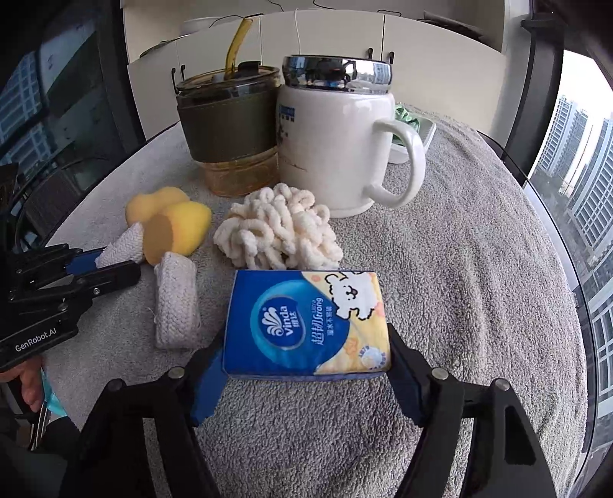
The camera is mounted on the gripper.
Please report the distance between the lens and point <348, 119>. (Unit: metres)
0.117 m.
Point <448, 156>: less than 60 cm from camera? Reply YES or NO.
YES.
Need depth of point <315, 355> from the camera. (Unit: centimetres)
9.1 cm.
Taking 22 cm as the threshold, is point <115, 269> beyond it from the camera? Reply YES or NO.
NO.
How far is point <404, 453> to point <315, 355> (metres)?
0.073 m.
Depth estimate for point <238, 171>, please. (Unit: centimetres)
17.5 cm.
